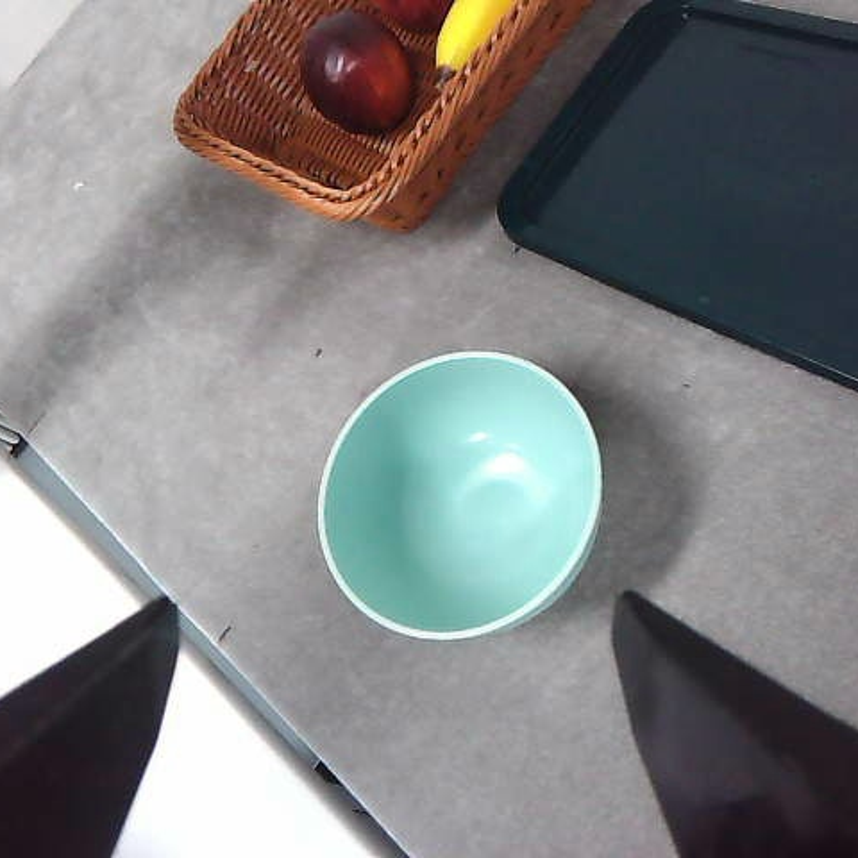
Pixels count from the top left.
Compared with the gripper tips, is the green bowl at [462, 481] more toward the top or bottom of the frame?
top

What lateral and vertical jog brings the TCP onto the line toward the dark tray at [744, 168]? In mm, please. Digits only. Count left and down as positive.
-161, -48

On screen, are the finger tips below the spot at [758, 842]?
no

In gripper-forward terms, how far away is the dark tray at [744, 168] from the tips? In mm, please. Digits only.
288

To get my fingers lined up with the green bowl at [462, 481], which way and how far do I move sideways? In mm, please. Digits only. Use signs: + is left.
-31

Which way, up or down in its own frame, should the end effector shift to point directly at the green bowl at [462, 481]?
down

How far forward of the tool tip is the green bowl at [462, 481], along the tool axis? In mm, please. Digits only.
235

